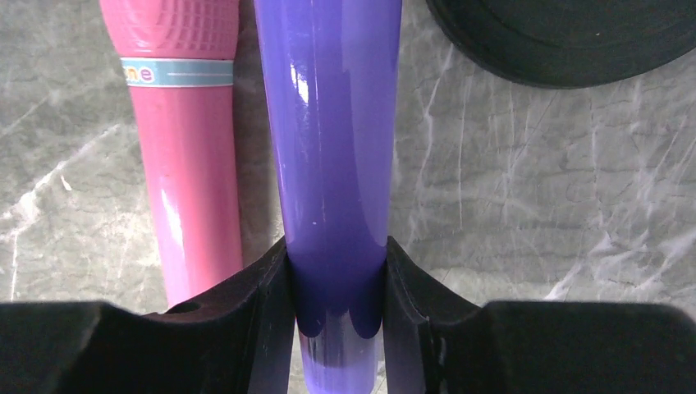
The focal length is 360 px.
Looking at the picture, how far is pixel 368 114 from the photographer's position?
0.09 metres

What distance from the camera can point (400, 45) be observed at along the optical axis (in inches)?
5.30

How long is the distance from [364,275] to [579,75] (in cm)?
9.6

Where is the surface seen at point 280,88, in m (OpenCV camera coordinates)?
(-0.018, -0.027, 0.088)

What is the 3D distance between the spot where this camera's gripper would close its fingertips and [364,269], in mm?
36

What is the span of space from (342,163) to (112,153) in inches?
5.54

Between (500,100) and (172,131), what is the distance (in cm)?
11.9

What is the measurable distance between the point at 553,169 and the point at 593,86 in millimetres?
32

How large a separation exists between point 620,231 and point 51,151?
0.27 metres

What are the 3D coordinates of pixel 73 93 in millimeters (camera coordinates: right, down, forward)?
(-134, -49, 168)

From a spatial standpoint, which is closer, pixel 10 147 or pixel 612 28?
pixel 612 28

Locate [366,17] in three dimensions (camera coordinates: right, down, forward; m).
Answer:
(0.003, -0.039, 0.078)

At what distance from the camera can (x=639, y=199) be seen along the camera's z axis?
13.3 centimetres

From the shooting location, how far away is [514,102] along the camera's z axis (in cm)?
13.2

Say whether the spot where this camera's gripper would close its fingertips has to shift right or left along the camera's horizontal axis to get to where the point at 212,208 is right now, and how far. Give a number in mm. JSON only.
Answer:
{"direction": "left", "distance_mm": 49}

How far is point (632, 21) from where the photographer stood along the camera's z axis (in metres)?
0.11

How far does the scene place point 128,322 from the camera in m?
0.04

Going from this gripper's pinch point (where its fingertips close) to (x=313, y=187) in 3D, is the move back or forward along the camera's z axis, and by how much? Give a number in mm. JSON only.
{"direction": "back", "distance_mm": 52}

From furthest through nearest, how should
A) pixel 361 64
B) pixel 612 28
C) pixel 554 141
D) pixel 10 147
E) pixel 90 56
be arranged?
1. pixel 10 147
2. pixel 90 56
3. pixel 554 141
4. pixel 612 28
5. pixel 361 64

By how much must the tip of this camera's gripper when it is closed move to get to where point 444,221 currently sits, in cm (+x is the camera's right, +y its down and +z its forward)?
(4.4, -0.8, 0.1)

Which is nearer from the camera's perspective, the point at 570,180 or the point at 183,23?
the point at 183,23

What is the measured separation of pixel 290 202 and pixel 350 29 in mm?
50

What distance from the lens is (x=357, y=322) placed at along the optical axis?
125 mm

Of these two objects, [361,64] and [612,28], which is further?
[612,28]

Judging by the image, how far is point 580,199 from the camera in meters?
0.14

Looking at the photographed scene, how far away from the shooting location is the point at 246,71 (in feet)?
0.49

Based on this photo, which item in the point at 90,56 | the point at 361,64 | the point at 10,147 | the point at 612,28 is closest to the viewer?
the point at 361,64
